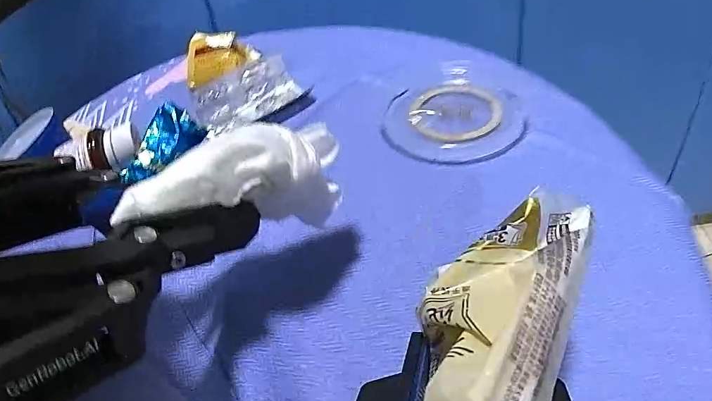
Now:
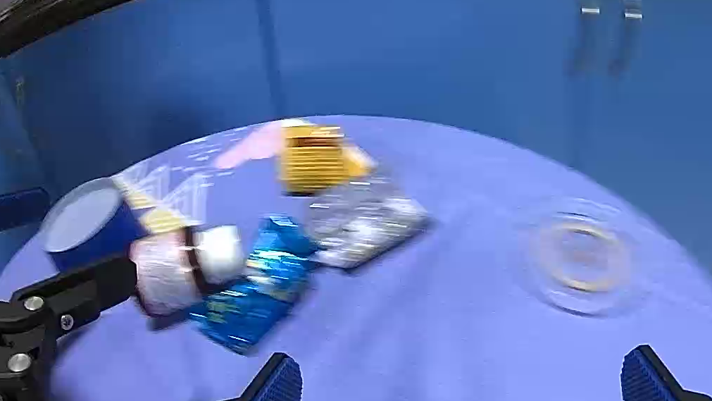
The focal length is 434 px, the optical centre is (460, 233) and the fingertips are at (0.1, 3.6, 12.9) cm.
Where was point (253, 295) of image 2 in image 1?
[135, 170]
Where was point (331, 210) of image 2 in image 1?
[220, 99]
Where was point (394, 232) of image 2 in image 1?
[270, 109]
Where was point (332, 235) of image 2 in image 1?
[223, 122]
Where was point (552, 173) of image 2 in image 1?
[446, 50]
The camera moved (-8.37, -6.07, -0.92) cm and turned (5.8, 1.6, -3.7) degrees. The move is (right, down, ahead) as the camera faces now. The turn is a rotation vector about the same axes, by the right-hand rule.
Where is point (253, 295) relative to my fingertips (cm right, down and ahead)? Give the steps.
Match in image 1: (135, 170)
Lens distortion: too large to triangulate
Depth ≈ 20.7 cm
Right of the camera ≈ -10.8 cm
Down from the camera ≈ 3.3 cm
Offset = (right, down, depth) − fingertips = (-10.8, 3.3, 20.7) − (0.1, 3.6, 12.9) = (-10.9, -0.3, 7.8) cm
Is that point where the fingertips would close? no
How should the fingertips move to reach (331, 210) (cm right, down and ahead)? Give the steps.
Match in image 1: (220, 99)
Lens distortion: too large to triangulate
Depth ≈ 26.2 cm
Right of the camera ≈ -8.0 cm
Down from the camera ≈ -1.4 cm
Offset = (right, down, depth) − fingertips = (-8.0, -1.4, 26.2) − (0.1, 3.6, 12.9) = (-8.1, -5.0, 13.3) cm
Is that point where the fingertips would close? no
